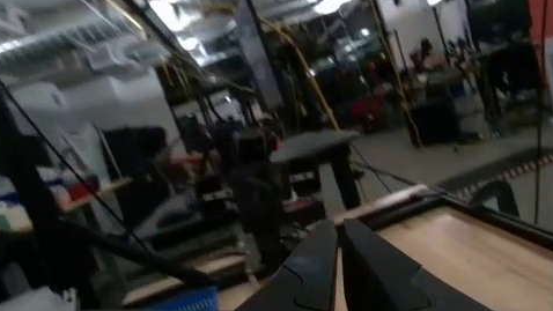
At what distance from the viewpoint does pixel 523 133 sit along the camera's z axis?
12.359ft

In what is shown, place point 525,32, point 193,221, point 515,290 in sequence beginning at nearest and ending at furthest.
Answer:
1. point 515,290
2. point 193,221
3. point 525,32

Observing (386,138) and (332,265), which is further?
(386,138)

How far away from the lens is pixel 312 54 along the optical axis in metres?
5.417

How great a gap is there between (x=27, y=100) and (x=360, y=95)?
4236 mm

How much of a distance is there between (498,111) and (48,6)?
5131mm

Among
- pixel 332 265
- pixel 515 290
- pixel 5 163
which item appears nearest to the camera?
pixel 332 265

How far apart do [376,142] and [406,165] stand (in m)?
1.216

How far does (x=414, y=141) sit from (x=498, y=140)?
1050 millimetres

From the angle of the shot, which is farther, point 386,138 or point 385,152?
point 386,138

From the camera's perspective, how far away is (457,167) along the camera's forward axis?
11.251 feet

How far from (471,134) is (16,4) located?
509.5cm

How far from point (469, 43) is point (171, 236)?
170.56 inches

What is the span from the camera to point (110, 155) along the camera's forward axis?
12.878 feet

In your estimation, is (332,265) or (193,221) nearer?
(332,265)

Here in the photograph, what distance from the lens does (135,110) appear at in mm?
4838

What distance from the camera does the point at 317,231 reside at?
9.5cm

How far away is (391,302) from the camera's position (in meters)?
0.061

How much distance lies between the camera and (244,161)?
598 millimetres

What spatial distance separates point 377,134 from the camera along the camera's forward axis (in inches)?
215.53

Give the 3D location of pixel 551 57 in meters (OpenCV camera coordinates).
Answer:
(2.808, -1.007, 3.694)

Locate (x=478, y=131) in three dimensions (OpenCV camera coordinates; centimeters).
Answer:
(239.3, -28.8, 432.6)

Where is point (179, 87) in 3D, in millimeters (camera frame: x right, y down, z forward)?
(-1193, -844, 4820)
